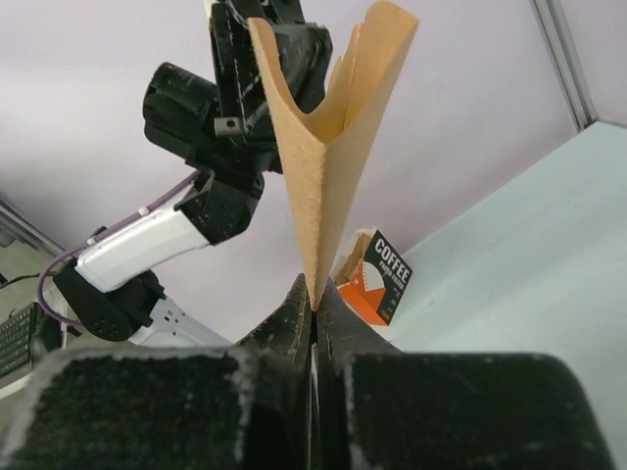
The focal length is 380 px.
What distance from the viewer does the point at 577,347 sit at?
48.2 centimetres

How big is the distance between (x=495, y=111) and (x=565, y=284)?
38.3 centimetres

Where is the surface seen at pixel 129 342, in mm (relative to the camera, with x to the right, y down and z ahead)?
(-253, 142, 513)

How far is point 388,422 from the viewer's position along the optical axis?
30mm

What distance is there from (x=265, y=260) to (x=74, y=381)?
843 mm

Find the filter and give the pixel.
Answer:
[323, 148]

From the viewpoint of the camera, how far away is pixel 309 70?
0.20 m

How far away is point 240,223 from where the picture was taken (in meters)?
0.38

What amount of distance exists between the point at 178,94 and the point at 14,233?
64.8 centimetres

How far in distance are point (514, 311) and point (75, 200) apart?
80.9cm

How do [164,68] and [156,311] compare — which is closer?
[164,68]

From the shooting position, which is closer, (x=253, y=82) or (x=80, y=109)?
(x=253, y=82)

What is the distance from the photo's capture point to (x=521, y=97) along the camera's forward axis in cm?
75.1

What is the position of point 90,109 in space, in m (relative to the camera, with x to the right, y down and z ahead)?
(-0.400, -0.225, 0.668)

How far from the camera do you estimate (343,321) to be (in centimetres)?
9.5

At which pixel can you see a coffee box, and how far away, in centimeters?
(379, 278), 70.5 centimeters

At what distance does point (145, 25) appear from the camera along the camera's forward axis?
24.29 inches

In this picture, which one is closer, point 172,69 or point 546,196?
point 172,69

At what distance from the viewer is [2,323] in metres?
0.84
